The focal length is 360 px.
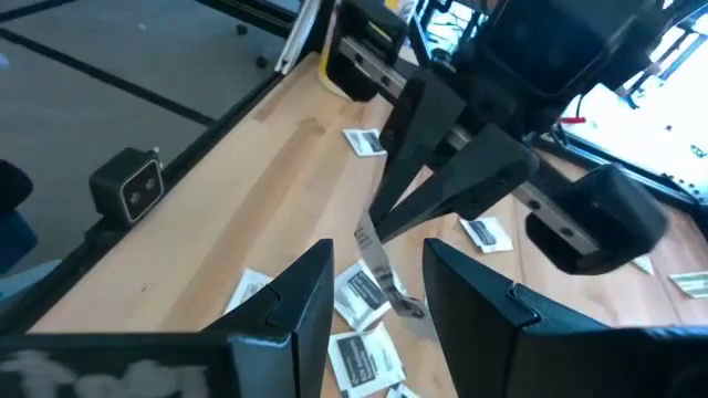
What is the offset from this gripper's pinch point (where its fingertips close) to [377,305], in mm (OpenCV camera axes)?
(12, 79, 212)

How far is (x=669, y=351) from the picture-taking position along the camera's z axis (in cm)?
3.5

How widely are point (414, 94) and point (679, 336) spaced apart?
0.151 metres

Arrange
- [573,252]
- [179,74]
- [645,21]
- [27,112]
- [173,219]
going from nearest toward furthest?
[645,21] → [573,252] → [173,219] → [27,112] → [179,74]

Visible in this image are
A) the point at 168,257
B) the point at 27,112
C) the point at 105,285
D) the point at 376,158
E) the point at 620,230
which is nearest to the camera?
the point at 620,230

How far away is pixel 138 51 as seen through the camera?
5.992 feet

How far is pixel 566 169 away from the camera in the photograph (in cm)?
60.2

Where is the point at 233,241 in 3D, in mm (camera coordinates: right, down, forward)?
(-106, 40, 323)

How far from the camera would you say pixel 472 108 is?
0.592 ft

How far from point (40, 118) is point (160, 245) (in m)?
1.513

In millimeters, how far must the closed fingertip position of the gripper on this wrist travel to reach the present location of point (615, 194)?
114

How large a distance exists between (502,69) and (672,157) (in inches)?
30.96

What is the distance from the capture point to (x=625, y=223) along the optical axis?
152 mm

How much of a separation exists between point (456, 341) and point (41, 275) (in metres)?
0.306

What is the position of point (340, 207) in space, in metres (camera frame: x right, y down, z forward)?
(-0.013, 0.012, 0.391)

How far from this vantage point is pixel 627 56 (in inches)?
5.48

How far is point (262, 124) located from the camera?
448 mm

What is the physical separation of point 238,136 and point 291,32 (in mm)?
224

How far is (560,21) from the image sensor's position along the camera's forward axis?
0.465 feet

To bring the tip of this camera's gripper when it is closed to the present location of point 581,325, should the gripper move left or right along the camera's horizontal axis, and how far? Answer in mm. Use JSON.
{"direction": "right", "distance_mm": 28}

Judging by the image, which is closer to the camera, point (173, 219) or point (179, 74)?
point (173, 219)

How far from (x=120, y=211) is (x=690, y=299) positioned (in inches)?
26.08

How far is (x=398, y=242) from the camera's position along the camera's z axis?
383 mm

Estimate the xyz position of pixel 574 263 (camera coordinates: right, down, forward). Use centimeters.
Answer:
(11.8, 3.6, 19.0)

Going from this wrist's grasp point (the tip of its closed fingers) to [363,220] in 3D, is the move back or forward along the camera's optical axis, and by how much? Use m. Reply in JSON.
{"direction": "forward", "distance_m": 0.042}

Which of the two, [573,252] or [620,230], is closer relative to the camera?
[620,230]

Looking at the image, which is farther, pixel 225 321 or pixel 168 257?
pixel 168 257
